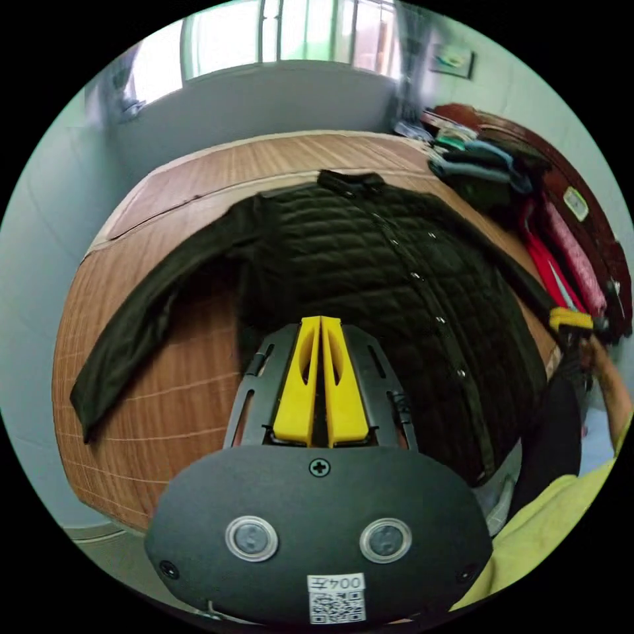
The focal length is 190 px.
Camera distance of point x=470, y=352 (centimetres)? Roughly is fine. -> 23 cm
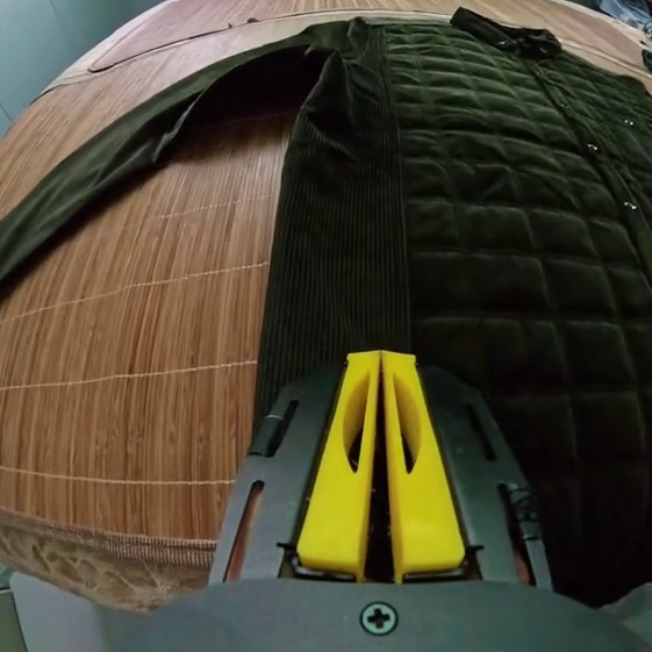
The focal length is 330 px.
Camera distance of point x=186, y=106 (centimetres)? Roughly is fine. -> 30 cm
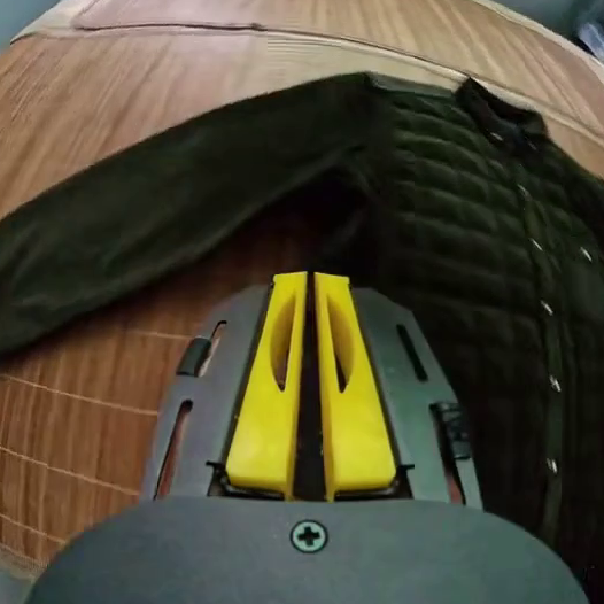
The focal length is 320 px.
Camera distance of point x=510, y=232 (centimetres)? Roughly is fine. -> 34 cm
